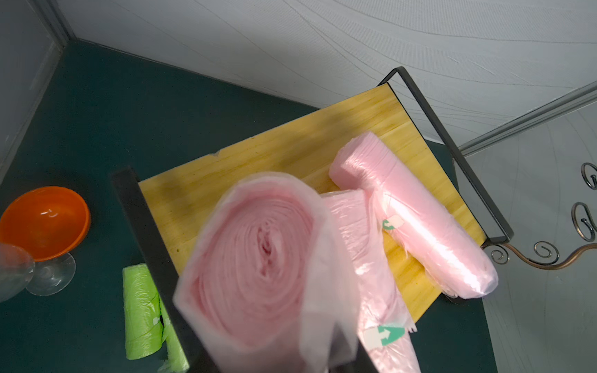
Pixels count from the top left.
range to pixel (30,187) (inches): 15.4
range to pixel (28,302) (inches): 13.8
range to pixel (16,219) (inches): 13.5
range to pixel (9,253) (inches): 10.2
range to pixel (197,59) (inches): 21.8
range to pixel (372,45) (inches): 20.0
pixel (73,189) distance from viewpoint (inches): 16.3
